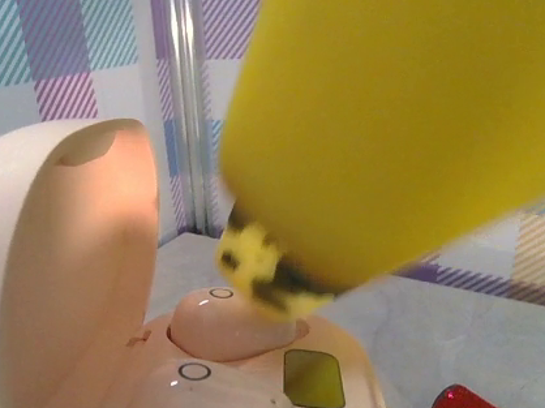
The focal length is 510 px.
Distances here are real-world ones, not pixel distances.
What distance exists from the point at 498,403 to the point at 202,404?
44.6 cm

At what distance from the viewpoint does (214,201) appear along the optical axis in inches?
33.03

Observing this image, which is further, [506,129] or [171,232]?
[171,232]

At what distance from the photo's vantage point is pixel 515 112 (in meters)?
0.031

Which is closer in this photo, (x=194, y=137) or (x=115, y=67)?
(x=115, y=67)

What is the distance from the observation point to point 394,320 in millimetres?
554

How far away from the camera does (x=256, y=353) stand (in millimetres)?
78

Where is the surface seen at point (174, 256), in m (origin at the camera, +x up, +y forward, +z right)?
(-0.074, 0.716, -0.140)

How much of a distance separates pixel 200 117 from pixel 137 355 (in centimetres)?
73.9

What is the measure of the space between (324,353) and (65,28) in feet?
2.020

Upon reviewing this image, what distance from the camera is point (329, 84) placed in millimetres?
33

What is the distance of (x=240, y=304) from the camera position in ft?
0.268

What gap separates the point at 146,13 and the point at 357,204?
0.752 meters

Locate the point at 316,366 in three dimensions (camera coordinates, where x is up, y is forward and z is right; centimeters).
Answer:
(-2.4, 7.5, 0.6)

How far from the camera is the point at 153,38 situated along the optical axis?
2.404ft

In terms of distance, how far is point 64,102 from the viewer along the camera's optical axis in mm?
605

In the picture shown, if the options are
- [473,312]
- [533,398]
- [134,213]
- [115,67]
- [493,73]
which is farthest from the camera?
[115,67]

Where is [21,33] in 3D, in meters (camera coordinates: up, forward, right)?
(0.183, 0.544, -0.269)

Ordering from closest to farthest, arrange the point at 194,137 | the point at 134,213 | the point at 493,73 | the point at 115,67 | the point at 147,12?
the point at 493,73 → the point at 134,213 → the point at 115,67 → the point at 147,12 → the point at 194,137

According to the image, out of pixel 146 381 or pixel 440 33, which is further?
pixel 146 381

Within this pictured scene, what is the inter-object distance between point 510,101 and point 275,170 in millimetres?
15

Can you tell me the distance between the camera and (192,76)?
2.520 ft
